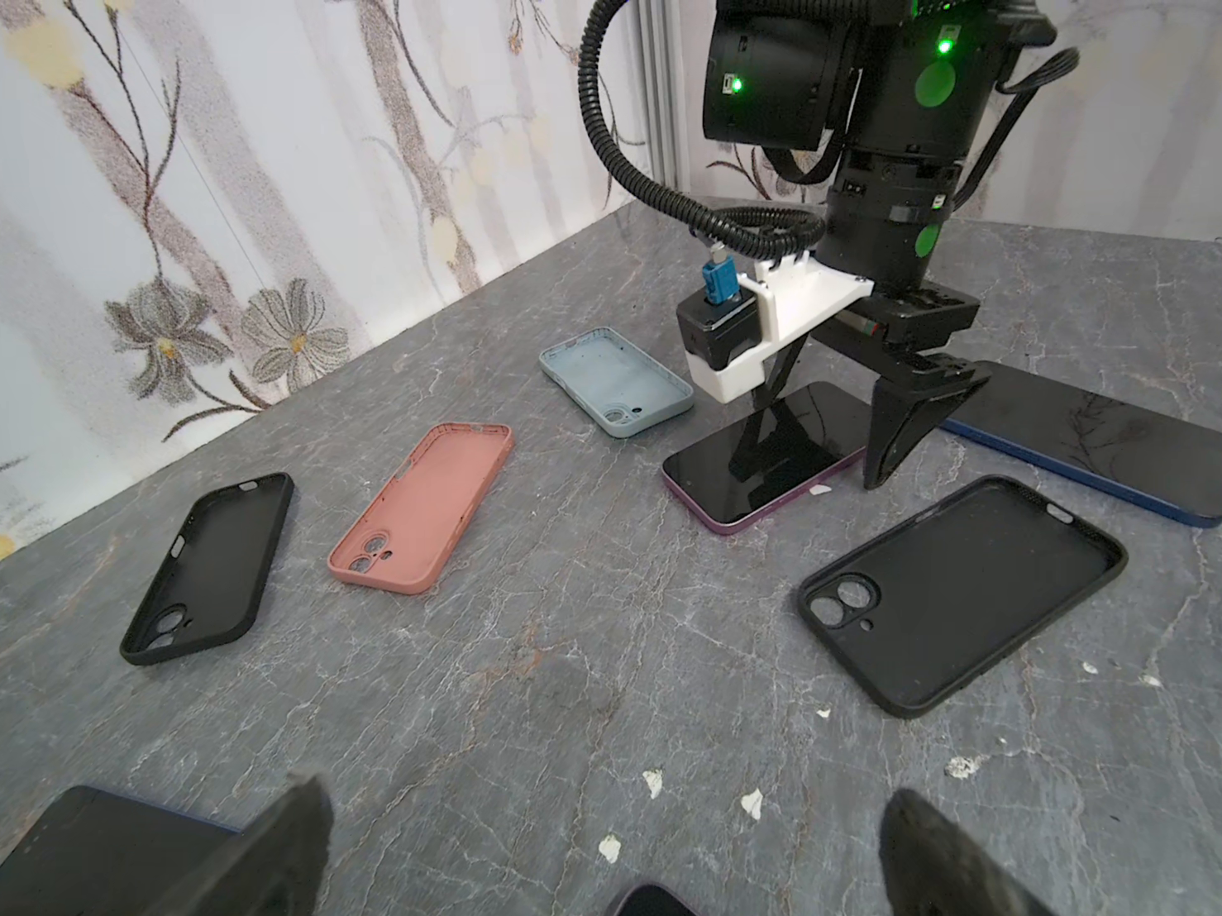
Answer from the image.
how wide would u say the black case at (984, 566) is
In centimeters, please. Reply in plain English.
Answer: For the black case at (984, 566), the width is 7.8cm.
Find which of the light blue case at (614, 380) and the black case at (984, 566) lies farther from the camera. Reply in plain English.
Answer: Measured from the camera, the farther of the light blue case at (614, 380) and the black case at (984, 566) is the light blue case.
